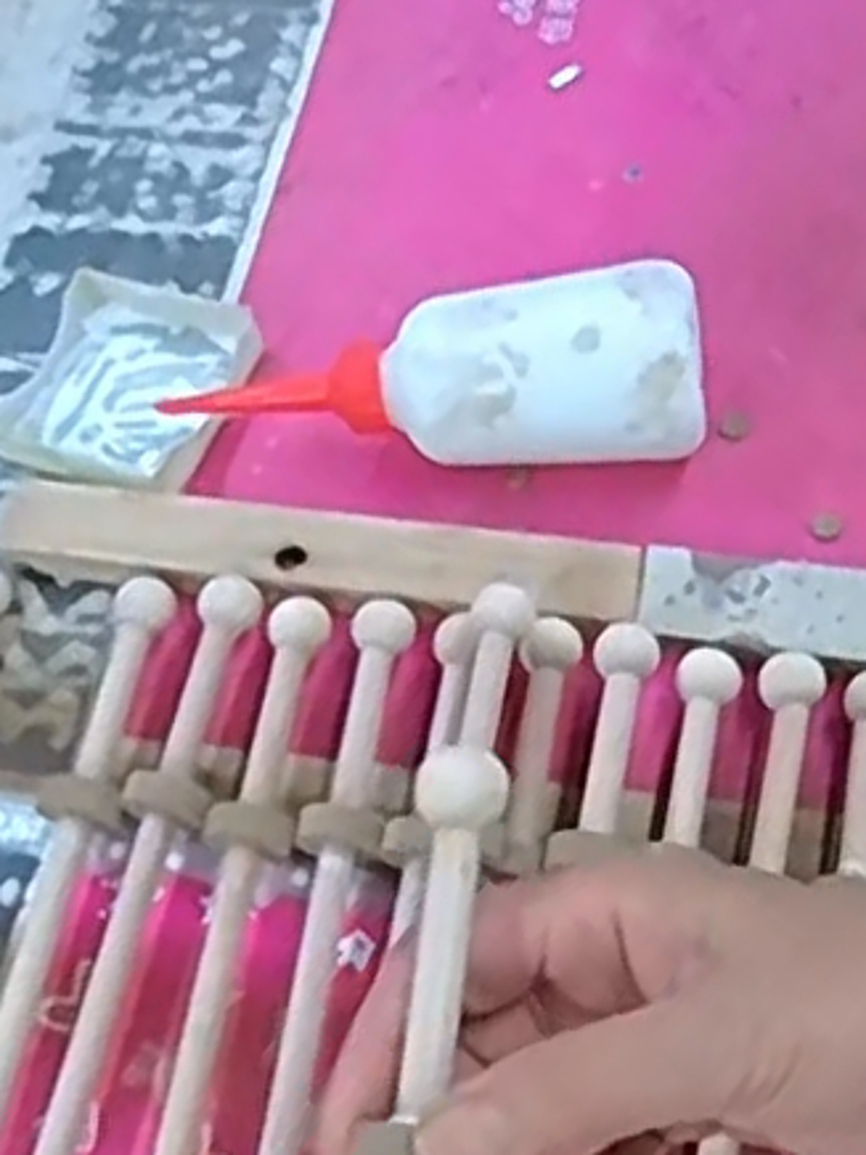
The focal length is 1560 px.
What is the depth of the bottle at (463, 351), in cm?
51.3
